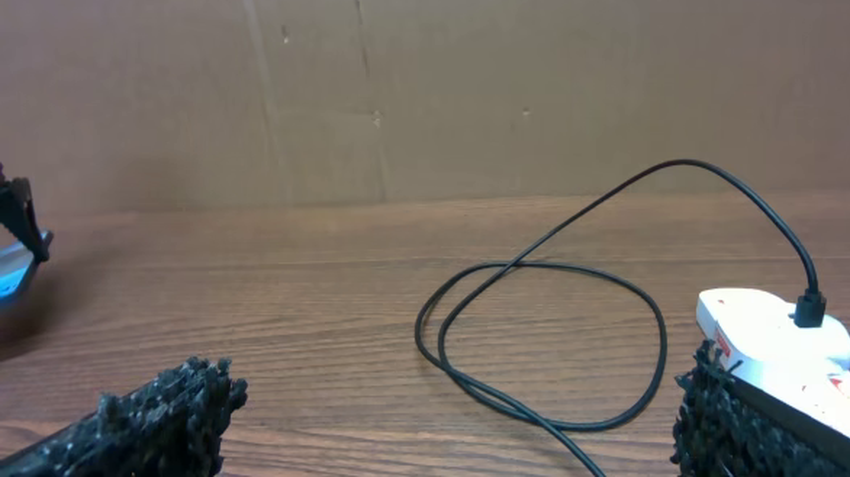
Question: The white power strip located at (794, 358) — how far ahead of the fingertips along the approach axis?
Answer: Estimated 5.5 inches.

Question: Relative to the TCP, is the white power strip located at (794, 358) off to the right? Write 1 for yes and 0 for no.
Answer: 1

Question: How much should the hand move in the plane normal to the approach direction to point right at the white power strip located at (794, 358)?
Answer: It's 7.5 inches right and 4.6 inches down in the gripper's frame.

